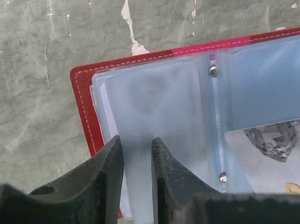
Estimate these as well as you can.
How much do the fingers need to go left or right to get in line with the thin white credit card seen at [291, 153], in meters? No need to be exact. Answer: That's 0.07 m to the right.
